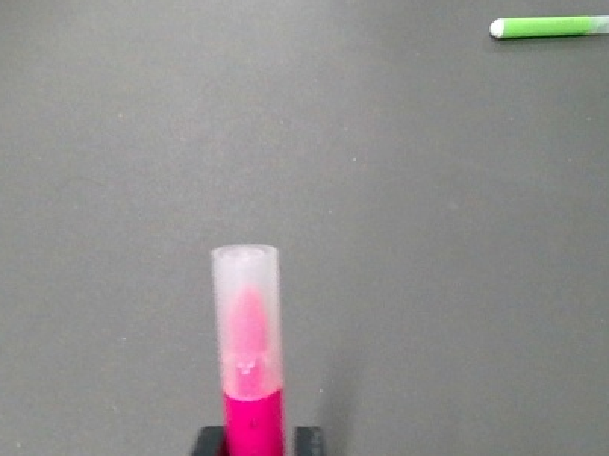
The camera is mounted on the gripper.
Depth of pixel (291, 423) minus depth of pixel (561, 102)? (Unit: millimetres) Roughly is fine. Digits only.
-197

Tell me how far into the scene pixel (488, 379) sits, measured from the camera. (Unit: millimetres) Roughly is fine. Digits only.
308

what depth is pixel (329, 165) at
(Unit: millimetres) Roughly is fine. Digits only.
389

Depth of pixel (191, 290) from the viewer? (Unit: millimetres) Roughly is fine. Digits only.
315

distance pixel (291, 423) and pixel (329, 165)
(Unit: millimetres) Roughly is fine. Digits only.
176

